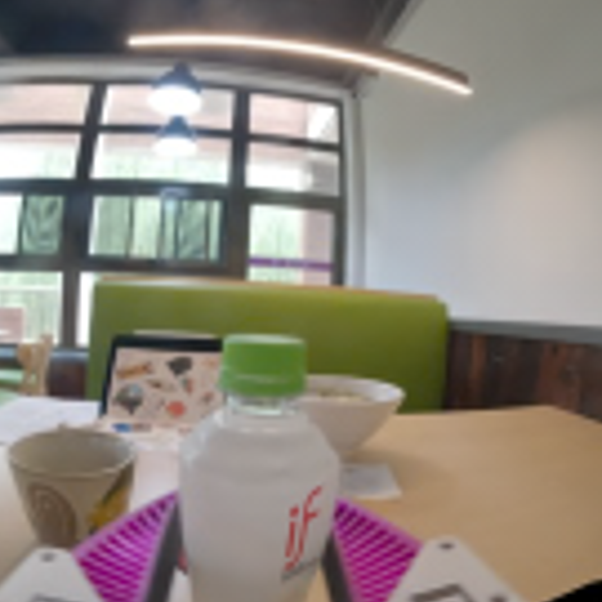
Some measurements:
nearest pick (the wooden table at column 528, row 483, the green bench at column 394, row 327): the wooden table
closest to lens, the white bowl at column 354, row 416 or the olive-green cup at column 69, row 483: the olive-green cup
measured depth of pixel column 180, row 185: 3.1 meters
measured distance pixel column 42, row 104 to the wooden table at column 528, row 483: 3.9 meters
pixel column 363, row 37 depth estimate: 2.9 meters
